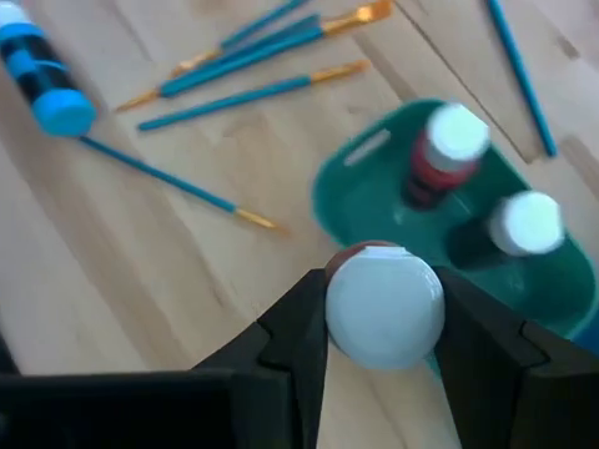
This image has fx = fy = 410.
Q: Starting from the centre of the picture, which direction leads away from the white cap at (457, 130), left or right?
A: left
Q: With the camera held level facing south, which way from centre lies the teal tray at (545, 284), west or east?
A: west
